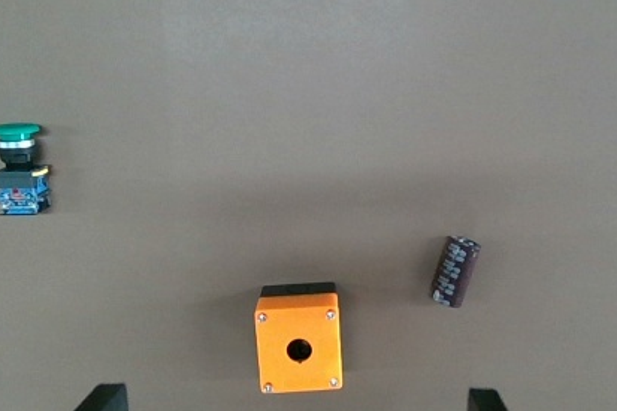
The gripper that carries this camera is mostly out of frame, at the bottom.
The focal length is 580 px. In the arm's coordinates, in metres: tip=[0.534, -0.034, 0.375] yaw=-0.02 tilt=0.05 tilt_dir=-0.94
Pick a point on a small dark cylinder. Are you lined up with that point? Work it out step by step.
Small dark cylinder: at (456, 271)
Where the gripper would land: (313, 193)
Gap right in the picture ≈ 0.129 m
Gap up in the picture ≈ -0.070 m
Picture right, in the arm's axes = (cos(yaw), sin(yaw)) = (cos(-0.02), sin(-0.02)) = (1.000, -0.020)
Picture up, in the arm's axes = (-sin(yaw), cos(yaw)) = (0.020, 1.000)
Move = gap right · picture right + gap up · picture up = 0.129 · (1.000, -0.020) + (-0.070) · (0.020, 1.000) = (0.128, -0.073) m
Target = tip + move = (0.534, -0.034) + (0.128, -0.073) = (0.662, -0.107) m
Distance to move = √(0.128² + (-0.073)²) = 0.147 m
Lined up (within 0.02 m)? 0.147 ≥ 0.02, so no
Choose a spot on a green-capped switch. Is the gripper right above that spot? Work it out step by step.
Green-capped switch: at (15, 168)
Where the gripper would land: (313, 193)
Gap right in the picture ≈ -0.258 m
Gap up in the picture ≈ 0.031 m
Picture right, in the arm's axes = (cos(yaw), sin(yaw)) = (cos(-0.02), sin(-0.02)) = (1.000, -0.020)
Picture up, in the arm's axes = (-sin(yaw), cos(yaw)) = (0.020, 1.000)
Move = gap right · picture right + gap up · picture up = -0.258 · (1.000, -0.020) + 0.031 · (0.020, 1.000) = (-0.257, 0.036) m
Target = tip + move = (0.534, -0.034) + (-0.257, 0.036) = (0.277, 0.002) m
Distance to move = √((-0.257)² + 0.036²) = 0.260 m
Lined up (within 0.02 m)? 0.260 ≥ 0.02, so no
